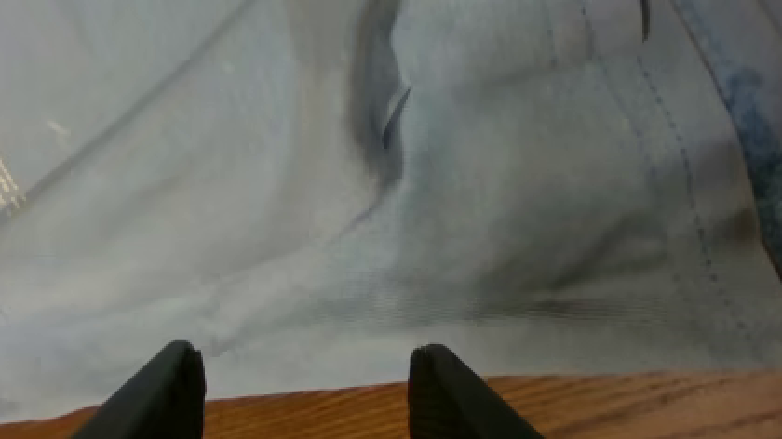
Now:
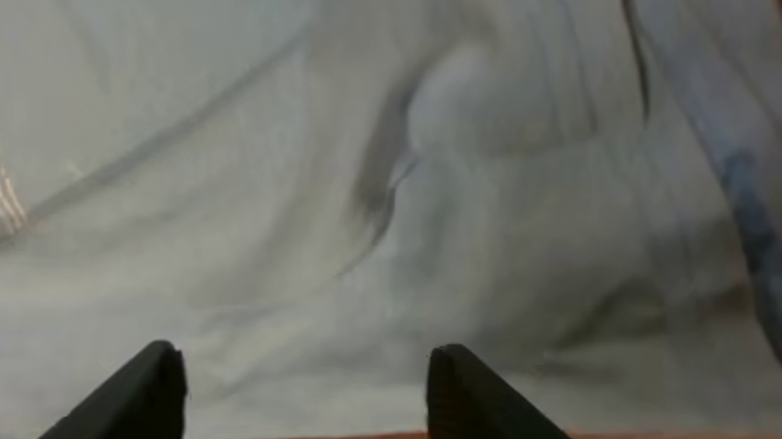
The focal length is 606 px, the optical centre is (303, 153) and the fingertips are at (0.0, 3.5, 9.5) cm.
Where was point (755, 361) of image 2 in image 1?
[760, 293]
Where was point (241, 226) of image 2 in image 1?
[242, 184]
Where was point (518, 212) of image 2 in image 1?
[513, 146]
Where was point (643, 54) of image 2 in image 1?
out of view
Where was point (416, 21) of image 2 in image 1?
out of view
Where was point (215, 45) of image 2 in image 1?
out of view
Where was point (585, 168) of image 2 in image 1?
[581, 93]
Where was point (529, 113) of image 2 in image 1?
[521, 32]
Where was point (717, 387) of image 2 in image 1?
[720, 322]
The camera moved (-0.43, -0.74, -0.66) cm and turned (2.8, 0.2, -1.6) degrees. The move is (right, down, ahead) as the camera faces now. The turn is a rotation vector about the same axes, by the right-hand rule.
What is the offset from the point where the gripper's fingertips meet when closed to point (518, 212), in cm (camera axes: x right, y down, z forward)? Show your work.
Same point in image 1: (513, 146)
Lens distortion: small
With the camera's turn undone = (513, 146) rotated by (-2.8, -0.2, 1.6) degrees = (511, 181)
Disparity in y = 181 - 212 = -31 px
Pixels from centre = 181 - 153 = 28 px
Depth = (focal length · move down - pixels from centre · move ahead) / disparity = (606 · (-0.74) - 28 · (-0.66)) / (-31) = (-448.44 - (-18.48)) / (-31) = -429.96 / (-31) = 13.9 cm
Right of the camera = (x - centre x) · depth / focal length = (518 - 303) · 13.9 / 606 = 4.9 cm
Down from the camera = (y - centre y) · depth / focal length = (212 - 153) · 13.9 / 606 = 1.4 cm
Offset = (right, down, depth) - fingertips = (4.9, 1.4, 13.9) - (0.0, 3.5, 9.5) = (4.9, -2.1, 4.4) cm
Between the fingers? no
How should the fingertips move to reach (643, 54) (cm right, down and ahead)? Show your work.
Same point in image 1: out of view, so can't triangulate
Depth by eye ≈ 11.7 cm
Right of the camera = (x - centre x) · depth / focal length = (643 - 303) · 11.7 / 606 = 6.6 cm
Down from the camera = (y - centre y) · depth / focal length = (54 - 153) · 11.7 / 606 = -1.9 cm
Offset = (right, down, depth) - fingertips = (6.6, -1.9, 11.7) - (0.0, 3.5, 9.5) = (6.6, -5.4, 2.2) cm
Between the fingers? no
